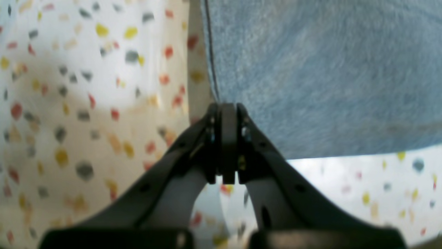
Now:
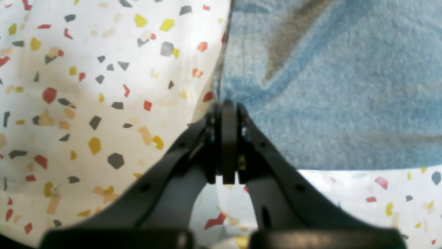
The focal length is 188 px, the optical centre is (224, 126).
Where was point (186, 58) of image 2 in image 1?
[152, 65]
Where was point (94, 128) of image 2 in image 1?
[60, 141]
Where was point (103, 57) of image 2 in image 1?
[65, 69]
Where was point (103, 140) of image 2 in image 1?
[71, 152]
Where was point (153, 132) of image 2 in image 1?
[122, 142]
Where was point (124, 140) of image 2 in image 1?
[93, 151]
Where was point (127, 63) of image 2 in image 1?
[91, 74]
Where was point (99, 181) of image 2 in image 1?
[69, 193]
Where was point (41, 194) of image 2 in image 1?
[13, 211]
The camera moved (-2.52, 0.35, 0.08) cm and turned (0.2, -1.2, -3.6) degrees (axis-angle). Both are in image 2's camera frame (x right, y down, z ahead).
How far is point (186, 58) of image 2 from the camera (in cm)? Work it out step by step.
Match in image 1: (152, 65)
Lens distortion: small
Corrected for the turn = (152, 65) rotated by (-0.2, 1.2, 3.6) degrees = (160, 62)
Disparity in x = 160 - 186 = -26 px
Pixels from centre = 160 - 224 = -64 px
Depth = (focal length × move right - pixels from centre × move ahead) / disparity = (188 × (-2.52) - (-64) × 0.08) / (-26) = (-473.76 - (-5.12)) / (-26) = -468.64 / (-26) = 18.0 cm
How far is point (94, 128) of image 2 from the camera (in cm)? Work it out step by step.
Match in image 1: (60, 141)
Lens distortion: small
Corrected for the turn = (60, 141) rotated by (-0.2, 1.2, 3.6) degrees = (66, 131)
Disparity in x = 66 - 94 = -28 px
Pixels from centre = 66 - 224 = -158 px
Depth = (focal length × move right - pixels from centre × move ahead) / disparity = (188 × (-2.52) - (-158) × 0.08) / (-28) = (-473.76 - (-12.64)) / (-28) = -461.12 / (-28) = 16.5 cm
